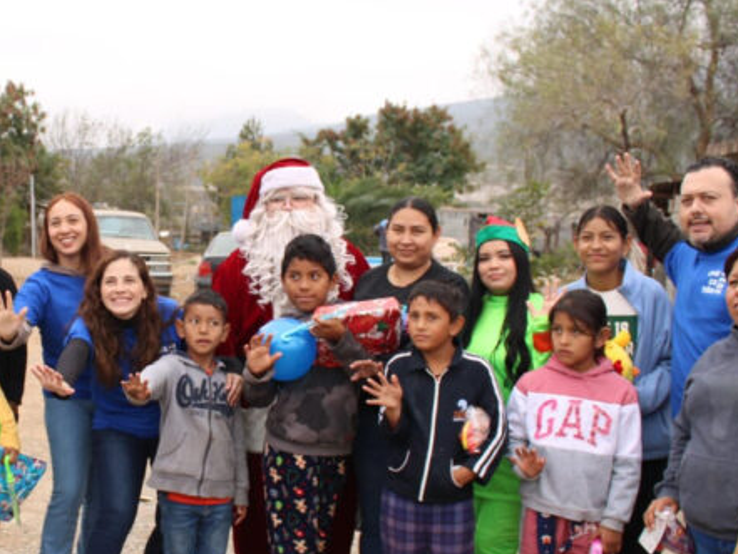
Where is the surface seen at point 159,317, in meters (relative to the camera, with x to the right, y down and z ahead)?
(-0.86, 0.17, 4.09)

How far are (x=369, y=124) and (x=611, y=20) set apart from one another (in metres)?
15.8

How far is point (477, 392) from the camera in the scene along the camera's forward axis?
374cm

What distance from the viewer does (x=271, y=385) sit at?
3.87 meters

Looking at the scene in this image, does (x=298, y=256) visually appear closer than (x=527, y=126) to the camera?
Yes

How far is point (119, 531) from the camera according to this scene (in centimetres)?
396

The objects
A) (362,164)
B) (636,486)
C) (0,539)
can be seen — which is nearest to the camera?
(636,486)

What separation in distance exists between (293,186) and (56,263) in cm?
111

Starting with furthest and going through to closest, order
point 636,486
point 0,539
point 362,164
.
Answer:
1. point 362,164
2. point 0,539
3. point 636,486

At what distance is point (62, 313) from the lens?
420 cm

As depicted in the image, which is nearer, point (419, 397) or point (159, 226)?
point (419, 397)

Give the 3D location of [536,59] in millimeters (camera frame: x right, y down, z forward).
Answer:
(3852, -5049, 24088)

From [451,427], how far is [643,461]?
0.77 metres

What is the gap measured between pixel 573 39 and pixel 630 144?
3.05 meters

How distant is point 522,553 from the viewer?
3782mm

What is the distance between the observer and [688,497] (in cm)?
334

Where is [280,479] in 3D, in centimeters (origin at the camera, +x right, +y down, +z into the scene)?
(-35, 79, 389)

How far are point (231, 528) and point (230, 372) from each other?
84cm

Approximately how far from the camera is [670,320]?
4.04m

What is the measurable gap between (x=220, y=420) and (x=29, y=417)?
236 inches

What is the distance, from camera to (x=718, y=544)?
332 cm

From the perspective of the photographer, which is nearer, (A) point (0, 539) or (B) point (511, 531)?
(B) point (511, 531)

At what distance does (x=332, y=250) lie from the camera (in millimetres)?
4340
